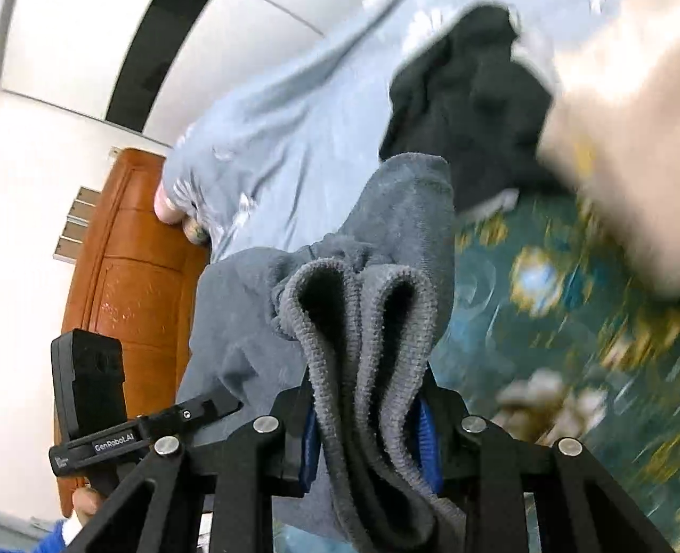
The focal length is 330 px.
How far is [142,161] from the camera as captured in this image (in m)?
1.298

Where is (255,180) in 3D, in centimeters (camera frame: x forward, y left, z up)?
(93.1, 25.5, 28.4)

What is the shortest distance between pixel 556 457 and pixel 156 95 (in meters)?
1.925

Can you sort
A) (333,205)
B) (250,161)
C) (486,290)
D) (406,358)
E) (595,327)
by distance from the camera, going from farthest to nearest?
1. (250,161)
2. (333,205)
3. (486,290)
4. (595,327)
5. (406,358)

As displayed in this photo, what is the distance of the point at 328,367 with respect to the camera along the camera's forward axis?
92mm

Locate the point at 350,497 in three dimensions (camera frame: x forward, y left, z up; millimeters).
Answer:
(88, -2, -71)

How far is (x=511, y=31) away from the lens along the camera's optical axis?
1.146 feet

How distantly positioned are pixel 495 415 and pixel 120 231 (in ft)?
4.621

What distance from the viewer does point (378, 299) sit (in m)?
0.092

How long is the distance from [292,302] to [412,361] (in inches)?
1.52

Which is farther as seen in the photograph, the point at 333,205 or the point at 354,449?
the point at 333,205

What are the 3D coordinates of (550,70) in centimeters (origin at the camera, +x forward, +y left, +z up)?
(31.1, -27.8, 28.2)

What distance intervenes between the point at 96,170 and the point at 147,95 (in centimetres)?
47.4

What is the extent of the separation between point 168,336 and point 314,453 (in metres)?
1.229

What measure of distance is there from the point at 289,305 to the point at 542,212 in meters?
0.400

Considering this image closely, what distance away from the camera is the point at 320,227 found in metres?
0.675

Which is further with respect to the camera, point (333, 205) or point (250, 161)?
point (250, 161)

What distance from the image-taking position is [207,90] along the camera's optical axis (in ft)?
4.526

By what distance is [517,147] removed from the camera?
13.86 inches

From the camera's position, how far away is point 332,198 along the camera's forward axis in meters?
0.665

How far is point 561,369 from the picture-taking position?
30.7 cm

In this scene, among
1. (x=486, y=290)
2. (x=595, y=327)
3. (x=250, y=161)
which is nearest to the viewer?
(x=595, y=327)

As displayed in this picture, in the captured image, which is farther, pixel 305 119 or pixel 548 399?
pixel 305 119
